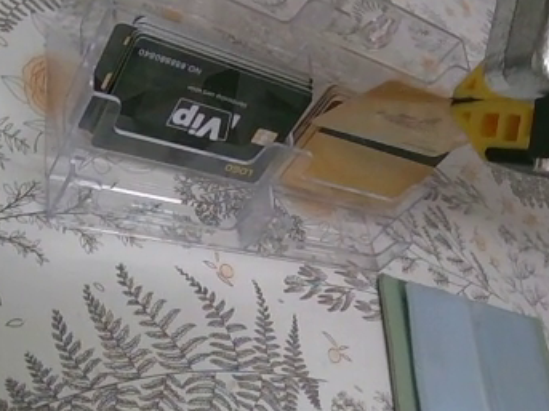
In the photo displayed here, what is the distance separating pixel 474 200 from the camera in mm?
483

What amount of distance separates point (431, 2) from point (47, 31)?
405 mm

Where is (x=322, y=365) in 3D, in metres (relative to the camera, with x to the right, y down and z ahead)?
(0.024, 0.082, 0.314)

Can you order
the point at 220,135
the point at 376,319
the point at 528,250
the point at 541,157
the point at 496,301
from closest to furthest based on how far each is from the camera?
1. the point at 541,157
2. the point at 220,135
3. the point at 376,319
4. the point at 496,301
5. the point at 528,250

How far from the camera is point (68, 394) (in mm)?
232

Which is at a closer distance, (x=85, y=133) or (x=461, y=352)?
(x=85, y=133)

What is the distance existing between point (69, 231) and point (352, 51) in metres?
0.158

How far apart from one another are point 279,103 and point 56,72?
0.353ft

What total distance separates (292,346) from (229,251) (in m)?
0.057

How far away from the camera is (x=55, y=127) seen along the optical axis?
272 mm

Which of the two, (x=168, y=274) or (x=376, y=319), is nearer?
(x=168, y=274)

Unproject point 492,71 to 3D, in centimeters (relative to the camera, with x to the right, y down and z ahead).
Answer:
(5.9, -3.6, 17.3)

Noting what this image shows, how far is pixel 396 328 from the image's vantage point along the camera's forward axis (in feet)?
1.153

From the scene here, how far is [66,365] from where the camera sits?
23.7 centimetres

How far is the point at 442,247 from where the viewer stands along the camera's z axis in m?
0.427

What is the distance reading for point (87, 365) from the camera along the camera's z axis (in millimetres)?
242

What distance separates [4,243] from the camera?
246 millimetres

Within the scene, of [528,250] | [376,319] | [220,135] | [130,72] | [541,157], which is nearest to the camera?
[541,157]

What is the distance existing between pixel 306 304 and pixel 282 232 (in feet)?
0.138

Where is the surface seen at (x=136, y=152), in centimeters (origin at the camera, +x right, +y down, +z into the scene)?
(-6.0, -2.3, 27.3)

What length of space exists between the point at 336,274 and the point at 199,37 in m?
0.160

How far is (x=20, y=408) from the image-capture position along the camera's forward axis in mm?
219

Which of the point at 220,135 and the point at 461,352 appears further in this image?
the point at 461,352
